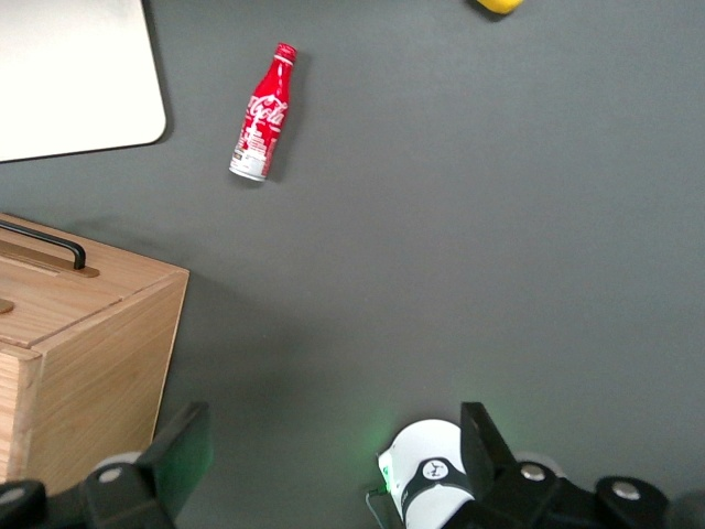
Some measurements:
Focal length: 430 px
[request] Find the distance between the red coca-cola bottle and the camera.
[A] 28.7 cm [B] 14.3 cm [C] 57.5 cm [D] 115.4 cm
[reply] C
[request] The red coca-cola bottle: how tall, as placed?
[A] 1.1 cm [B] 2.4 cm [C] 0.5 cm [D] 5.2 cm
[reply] D
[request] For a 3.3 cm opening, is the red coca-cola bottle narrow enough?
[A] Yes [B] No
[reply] B
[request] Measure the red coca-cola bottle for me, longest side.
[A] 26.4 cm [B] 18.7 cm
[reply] B
